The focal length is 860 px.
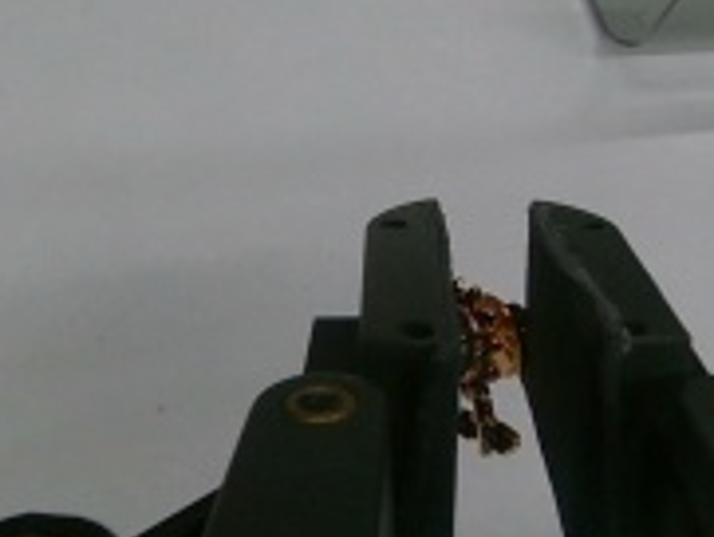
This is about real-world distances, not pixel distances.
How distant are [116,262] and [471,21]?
0.105 metres

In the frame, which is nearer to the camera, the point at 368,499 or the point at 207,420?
the point at 368,499

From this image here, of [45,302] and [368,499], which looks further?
[45,302]

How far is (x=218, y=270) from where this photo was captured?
17.6 cm

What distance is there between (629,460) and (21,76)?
6.08 inches

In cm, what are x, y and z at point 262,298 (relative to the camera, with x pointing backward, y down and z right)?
(-17.6, 0.6, -1.9)

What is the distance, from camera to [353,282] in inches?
7.10

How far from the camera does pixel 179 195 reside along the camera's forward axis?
0.181 metres

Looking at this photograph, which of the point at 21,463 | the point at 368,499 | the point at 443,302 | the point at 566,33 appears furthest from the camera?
the point at 566,33

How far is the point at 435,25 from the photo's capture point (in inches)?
8.30

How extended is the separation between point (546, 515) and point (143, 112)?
11.9 centimetres

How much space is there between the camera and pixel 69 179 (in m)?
0.179

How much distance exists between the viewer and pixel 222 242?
0.179m

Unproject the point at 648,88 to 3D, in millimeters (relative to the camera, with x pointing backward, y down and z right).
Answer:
(-215, -46, 75)

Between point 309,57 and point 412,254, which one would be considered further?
point 309,57

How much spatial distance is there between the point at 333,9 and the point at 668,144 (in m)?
0.089

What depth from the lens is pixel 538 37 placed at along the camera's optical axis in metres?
0.215

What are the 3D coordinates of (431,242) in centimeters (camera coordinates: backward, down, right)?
(-9.8, -0.3, 0.9)

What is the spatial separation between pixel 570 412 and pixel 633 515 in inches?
0.51

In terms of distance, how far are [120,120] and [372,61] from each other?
0.194 ft

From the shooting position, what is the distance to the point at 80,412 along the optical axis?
0.530ft

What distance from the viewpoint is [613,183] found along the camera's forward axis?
202 millimetres

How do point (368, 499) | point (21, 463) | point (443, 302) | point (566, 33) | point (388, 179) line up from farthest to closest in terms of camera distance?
point (566, 33), point (388, 179), point (21, 463), point (443, 302), point (368, 499)
